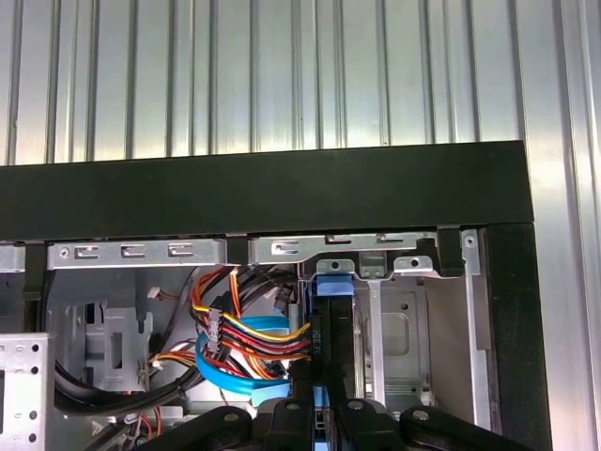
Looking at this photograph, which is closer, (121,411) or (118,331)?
(121,411)

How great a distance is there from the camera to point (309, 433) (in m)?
0.093

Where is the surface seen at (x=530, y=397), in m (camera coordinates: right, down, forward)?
(0.091, 0.066, 0.145)

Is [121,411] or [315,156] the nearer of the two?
[315,156]

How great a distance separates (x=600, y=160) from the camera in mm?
322

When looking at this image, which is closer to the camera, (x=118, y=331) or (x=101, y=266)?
(x=101, y=266)

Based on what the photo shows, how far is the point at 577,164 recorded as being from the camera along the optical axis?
32.3cm

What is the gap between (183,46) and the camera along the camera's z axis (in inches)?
13.99

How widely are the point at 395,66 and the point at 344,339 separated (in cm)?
27.4

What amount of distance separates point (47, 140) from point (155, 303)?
191 mm

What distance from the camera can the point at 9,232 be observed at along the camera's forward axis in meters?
0.168

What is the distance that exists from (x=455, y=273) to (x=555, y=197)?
0.234 meters

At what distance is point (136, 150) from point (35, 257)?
0.203 meters

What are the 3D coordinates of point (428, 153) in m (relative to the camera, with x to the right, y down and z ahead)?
(0.055, -0.033, 0.158)

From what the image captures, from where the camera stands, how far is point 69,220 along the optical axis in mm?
166

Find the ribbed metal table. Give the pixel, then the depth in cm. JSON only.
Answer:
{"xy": [281, 76], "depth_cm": 34.8}

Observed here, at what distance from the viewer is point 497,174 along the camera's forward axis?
0.507 ft

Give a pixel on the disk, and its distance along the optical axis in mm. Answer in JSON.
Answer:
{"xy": [331, 324], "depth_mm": 172}

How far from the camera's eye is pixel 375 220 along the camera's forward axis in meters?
0.157
